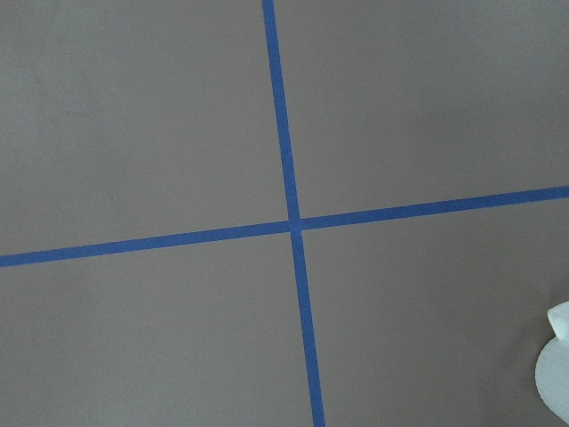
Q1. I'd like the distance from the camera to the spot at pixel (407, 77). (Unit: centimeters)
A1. 35 centimeters

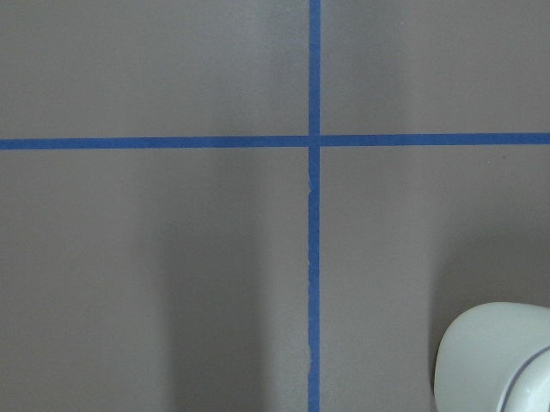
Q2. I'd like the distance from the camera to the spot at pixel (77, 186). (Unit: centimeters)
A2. 37 centimeters

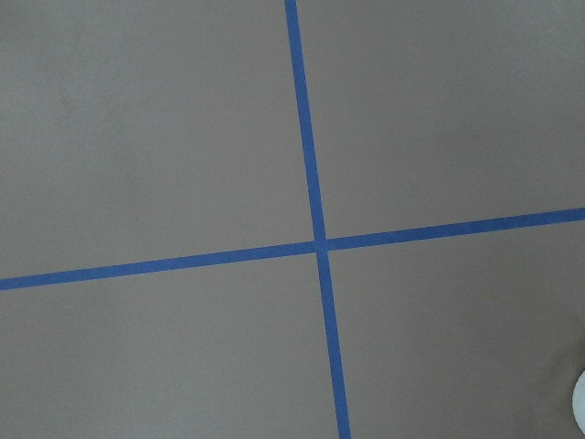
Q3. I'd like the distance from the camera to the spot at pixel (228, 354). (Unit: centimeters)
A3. 36 centimeters

